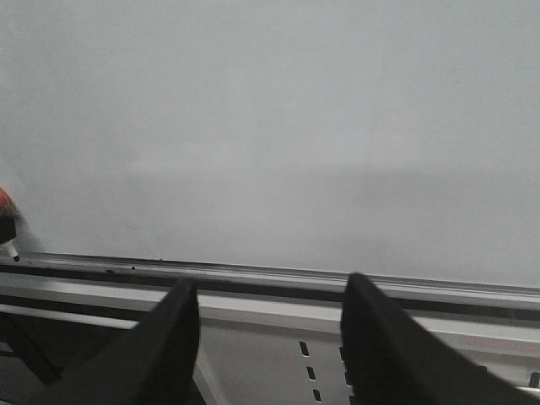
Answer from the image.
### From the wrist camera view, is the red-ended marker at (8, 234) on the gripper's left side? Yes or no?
yes

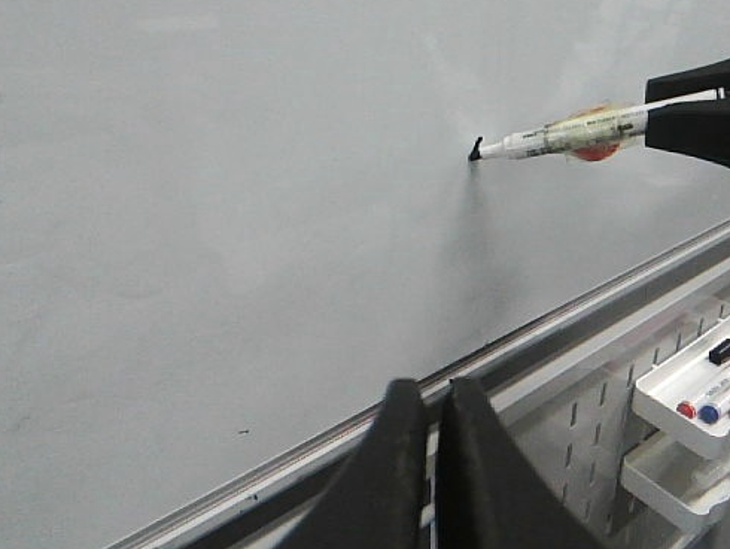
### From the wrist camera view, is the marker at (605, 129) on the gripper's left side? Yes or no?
no

